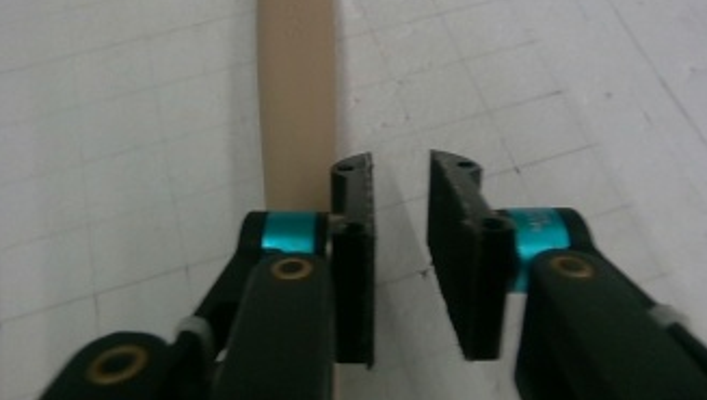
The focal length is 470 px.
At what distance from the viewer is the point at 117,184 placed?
0.132m

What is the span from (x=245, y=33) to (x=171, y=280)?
3.18 inches

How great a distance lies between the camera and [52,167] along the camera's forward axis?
0.134 metres

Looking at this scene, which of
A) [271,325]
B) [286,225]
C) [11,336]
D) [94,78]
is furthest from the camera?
[94,78]

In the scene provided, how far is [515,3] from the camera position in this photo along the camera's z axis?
0.155 metres

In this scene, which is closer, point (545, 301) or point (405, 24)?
point (545, 301)

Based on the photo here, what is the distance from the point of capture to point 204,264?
12.5 cm

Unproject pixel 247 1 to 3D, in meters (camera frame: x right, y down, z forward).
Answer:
(-0.036, -0.067, 0.155)

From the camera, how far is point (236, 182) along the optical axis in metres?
0.133

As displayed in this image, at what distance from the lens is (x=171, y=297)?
0.122 meters

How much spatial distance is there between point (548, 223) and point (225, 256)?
0.269ft

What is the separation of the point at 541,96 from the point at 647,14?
5.2 centimetres

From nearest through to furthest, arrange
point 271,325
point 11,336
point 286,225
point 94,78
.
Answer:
point 271,325 < point 286,225 < point 11,336 < point 94,78

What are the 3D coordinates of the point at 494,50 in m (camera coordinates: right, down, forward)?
(0.045, -0.048, 0.148)

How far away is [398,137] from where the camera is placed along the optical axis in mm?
137

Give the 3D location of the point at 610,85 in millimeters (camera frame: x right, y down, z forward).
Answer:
(80, -36, 143)

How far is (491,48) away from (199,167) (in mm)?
98

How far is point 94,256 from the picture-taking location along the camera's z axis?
0.412ft

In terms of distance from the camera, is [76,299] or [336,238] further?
[76,299]

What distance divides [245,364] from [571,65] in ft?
0.452

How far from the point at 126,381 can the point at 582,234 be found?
68 millimetres

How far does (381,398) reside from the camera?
11.4cm

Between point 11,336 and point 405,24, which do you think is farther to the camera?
point 405,24
